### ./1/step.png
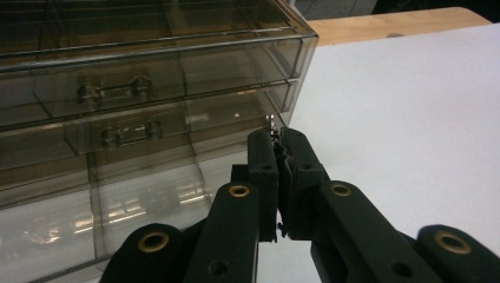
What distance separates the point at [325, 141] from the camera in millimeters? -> Maybe 238 millimetres.
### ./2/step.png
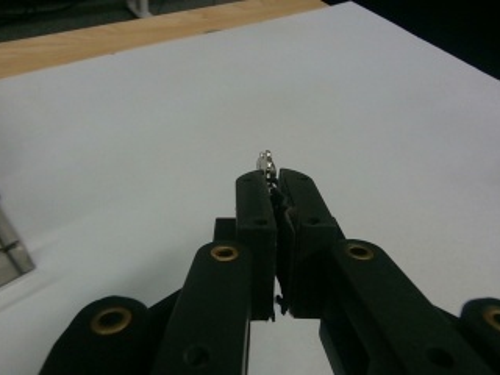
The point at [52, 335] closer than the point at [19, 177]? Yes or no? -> yes
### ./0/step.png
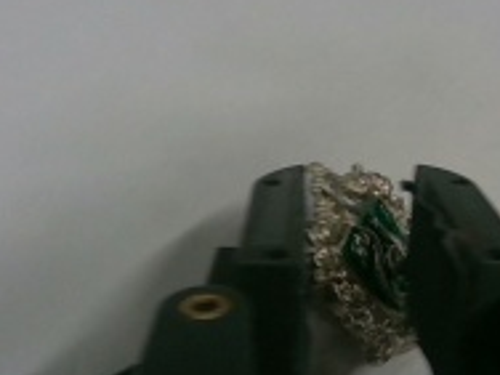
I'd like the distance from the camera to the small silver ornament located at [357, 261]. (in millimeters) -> The camera is 92 millimetres from the small silver ornament located at [357, 261].
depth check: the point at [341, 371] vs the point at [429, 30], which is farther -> The point at [429, 30] is more distant.
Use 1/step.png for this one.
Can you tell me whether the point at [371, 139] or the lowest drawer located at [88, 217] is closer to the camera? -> It's the lowest drawer located at [88, 217].
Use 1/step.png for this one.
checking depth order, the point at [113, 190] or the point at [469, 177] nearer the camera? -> Pretty sure it's the point at [113, 190].
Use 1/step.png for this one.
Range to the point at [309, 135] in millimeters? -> Somewhere near 240 millimetres.
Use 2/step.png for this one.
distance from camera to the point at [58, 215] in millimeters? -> It's 204 millimetres away.
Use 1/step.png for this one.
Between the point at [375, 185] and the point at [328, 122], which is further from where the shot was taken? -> Looks like the point at [328, 122].
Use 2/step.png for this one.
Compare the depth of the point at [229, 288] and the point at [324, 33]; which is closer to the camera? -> The point at [229, 288] is nearer the lens.
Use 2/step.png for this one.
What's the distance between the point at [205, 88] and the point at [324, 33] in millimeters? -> Close to 216 millimetres.
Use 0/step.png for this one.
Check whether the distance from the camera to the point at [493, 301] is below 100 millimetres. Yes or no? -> yes
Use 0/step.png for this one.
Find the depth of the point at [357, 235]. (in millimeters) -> The depth is 93 millimetres.
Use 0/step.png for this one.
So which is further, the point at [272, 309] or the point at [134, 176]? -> It would be the point at [134, 176].
